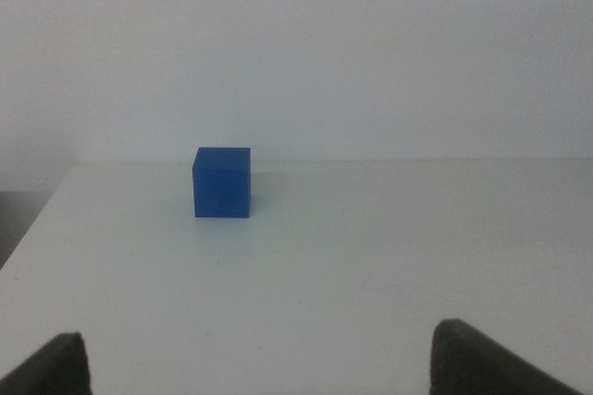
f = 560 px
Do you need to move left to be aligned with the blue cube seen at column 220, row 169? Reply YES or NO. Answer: YES
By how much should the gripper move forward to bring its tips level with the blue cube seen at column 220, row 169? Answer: 38.8 cm
